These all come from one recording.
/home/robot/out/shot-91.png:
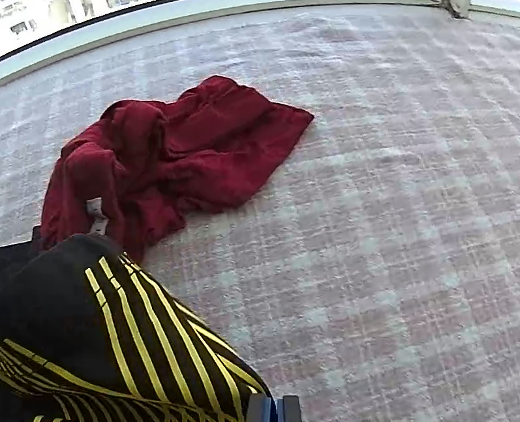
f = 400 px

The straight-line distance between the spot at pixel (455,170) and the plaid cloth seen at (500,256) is 8.3 centimeters.
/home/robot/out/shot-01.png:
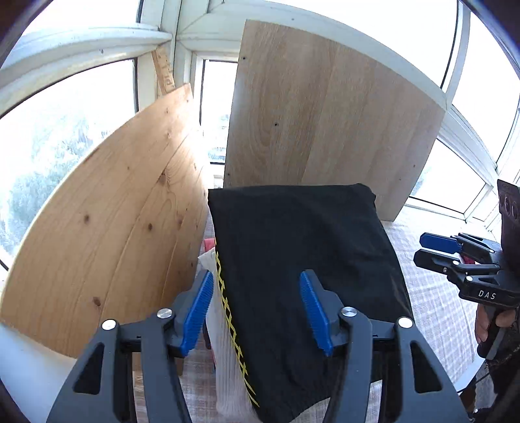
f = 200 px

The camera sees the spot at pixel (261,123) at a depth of 33.5 centimeters.
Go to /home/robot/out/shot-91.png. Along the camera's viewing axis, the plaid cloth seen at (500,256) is 25.9 centimeters out.
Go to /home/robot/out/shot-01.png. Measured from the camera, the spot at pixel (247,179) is 41.4 centimeters away.
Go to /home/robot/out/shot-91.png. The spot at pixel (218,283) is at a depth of 25.5 centimeters.
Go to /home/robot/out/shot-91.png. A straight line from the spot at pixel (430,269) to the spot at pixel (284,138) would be 15.0 centimeters long.
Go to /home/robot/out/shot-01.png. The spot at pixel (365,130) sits 34.2 centimeters from the camera.
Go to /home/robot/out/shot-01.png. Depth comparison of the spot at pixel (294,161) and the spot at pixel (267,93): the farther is the spot at pixel (294,161).
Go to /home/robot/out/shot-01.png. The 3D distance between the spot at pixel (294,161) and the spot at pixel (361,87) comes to 21.1 centimeters.
